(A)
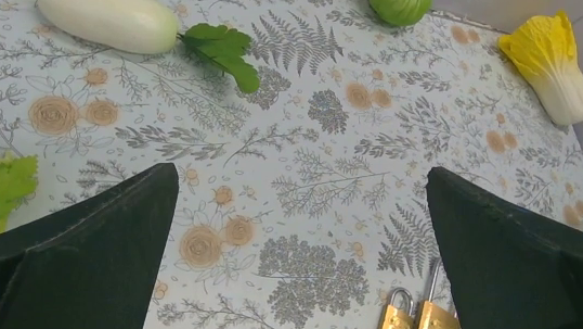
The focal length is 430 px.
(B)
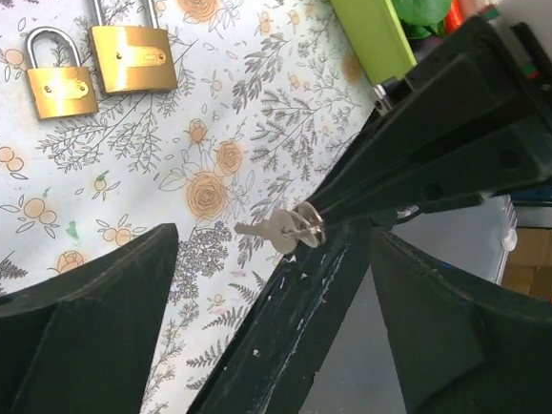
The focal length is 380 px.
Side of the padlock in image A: right.
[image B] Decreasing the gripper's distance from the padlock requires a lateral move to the left.
